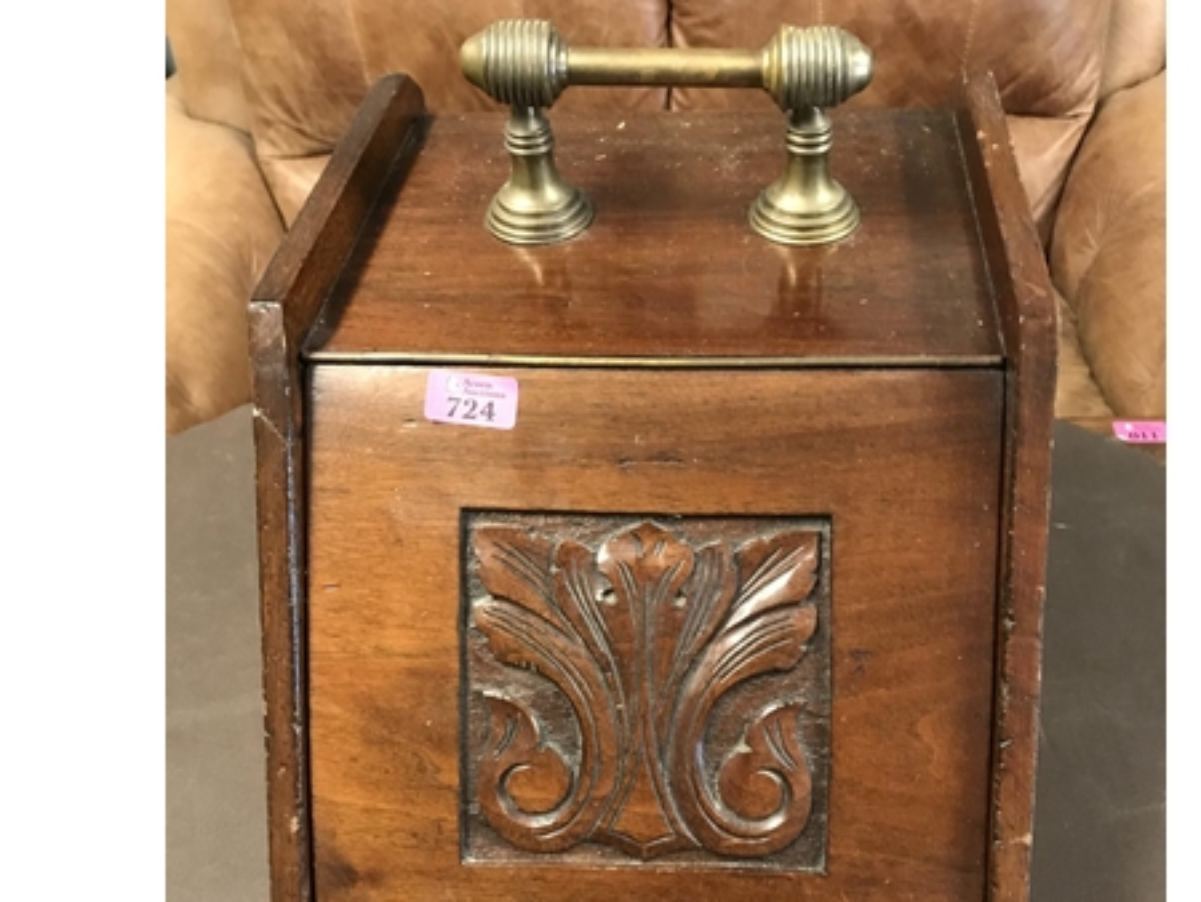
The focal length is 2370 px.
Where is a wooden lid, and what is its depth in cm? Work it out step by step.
Position in the image: (671, 252)
Edges: (345, 268), (980, 246)
Size in pixels = √((980 - 345)² + (268 - 246)²) = 635 px
Real size ≈ 27.2 cm
Distance from the camera = focal length × real size / size in pixels = 2370 × 27.2 / 635 = 101.5 cm
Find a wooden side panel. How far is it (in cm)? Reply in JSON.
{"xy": [1023, 524], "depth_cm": 93.8}
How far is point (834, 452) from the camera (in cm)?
95.1
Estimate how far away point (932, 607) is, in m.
0.96
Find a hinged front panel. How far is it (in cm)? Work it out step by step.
Position in the image: (655, 681)
Edges: (313, 681), (991, 687)
Size in pixels = √((991 - 313)² + (687 - 681)²) = 678 px
Real size ≈ 28.0 cm
Distance from the camera = focal length × real size / size in pixels = 2370 × 28.0 / 678 = 97.9 cm
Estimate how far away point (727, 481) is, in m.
0.96
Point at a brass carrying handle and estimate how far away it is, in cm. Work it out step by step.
Position in the image: (769, 70)
Edges: (465, 76), (828, 124)
Size in pixels = √((828 - 465)² + (124 - 76)²) = 366 px
Real size ≈ 15.5 cm
Distance from the camera = focal length × real size / size in pixels = 2370 × 15.5 / 366 = 100.4 cm
